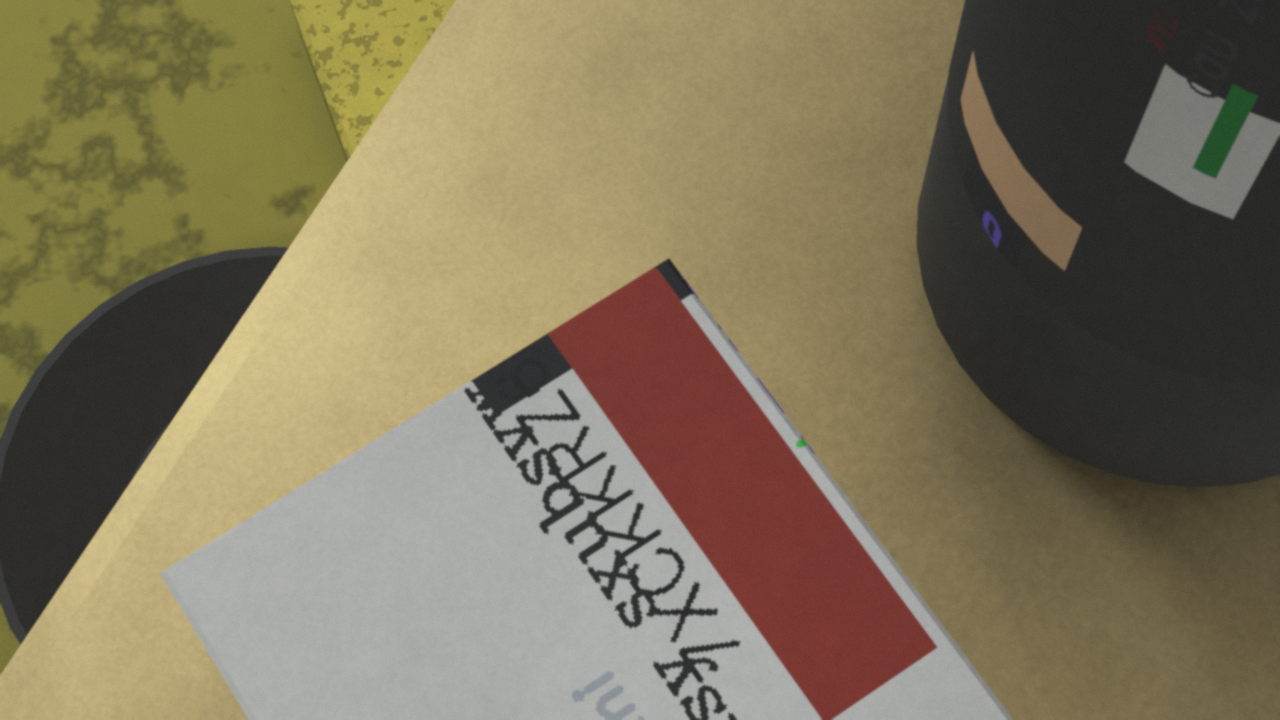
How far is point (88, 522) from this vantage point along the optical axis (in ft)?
2.058

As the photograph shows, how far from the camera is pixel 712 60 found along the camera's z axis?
33.2 cm

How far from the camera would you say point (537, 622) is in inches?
10.64

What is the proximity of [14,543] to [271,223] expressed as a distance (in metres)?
0.127

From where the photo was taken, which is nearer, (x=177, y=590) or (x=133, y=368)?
(x=177, y=590)

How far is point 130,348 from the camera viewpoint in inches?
25.13

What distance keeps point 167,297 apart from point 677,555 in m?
0.395

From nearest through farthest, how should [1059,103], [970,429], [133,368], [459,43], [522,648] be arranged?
[1059,103]
[522,648]
[970,429]
[459,43]
[133,368]

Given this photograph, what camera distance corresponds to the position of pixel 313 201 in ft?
2.211

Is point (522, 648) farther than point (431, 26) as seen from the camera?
No

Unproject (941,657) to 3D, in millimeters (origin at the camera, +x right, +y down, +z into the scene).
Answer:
(37, 37, 268)

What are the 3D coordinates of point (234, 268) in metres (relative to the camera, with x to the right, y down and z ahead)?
(-0.119, -0.027, 0.640)

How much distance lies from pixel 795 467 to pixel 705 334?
0.071 feet

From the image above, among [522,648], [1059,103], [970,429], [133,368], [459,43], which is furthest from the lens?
[133,368]

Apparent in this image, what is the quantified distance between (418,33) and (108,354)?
0.133 meters

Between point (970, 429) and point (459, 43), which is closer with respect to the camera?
point (970, 429)

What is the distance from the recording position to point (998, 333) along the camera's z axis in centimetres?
29.3

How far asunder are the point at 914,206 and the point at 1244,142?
10.7 centimetres

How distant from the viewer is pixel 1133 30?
0.704ft

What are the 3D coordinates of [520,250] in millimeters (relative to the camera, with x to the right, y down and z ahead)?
(-18, -16, 321)

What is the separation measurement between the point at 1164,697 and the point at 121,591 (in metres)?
0.144

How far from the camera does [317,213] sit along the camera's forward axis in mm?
324

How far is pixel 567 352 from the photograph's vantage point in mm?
284
